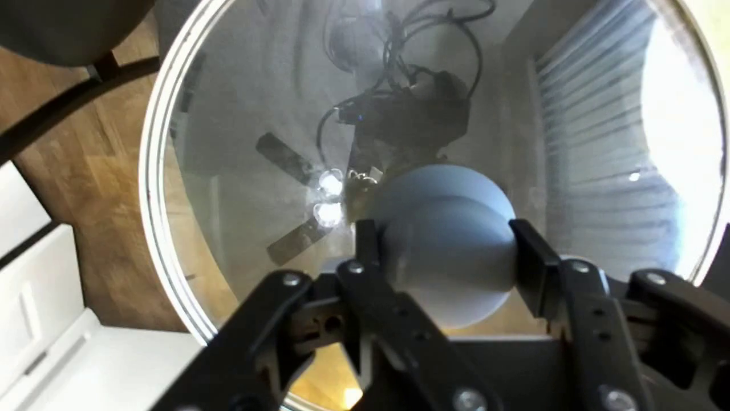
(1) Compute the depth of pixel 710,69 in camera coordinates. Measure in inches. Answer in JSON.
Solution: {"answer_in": 6.8}
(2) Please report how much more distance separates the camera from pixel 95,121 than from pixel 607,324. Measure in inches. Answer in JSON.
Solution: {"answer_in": 47.3}
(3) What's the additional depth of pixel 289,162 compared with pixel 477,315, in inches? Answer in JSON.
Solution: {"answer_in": 2.2}
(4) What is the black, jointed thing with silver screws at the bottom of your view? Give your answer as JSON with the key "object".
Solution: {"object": "gripper"}
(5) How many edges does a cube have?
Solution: 12 edges
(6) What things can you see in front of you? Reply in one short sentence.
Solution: I can see a rounded grey object, a round sheet of clear glass with a metal rim, a wood-patterned surface, white panels and my black gripper.
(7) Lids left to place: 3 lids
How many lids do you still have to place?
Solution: 3 lids
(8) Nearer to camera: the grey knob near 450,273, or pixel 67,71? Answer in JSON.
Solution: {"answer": "grey knob near 450,273"}
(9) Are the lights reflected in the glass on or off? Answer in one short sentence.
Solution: The reflected lights are on.
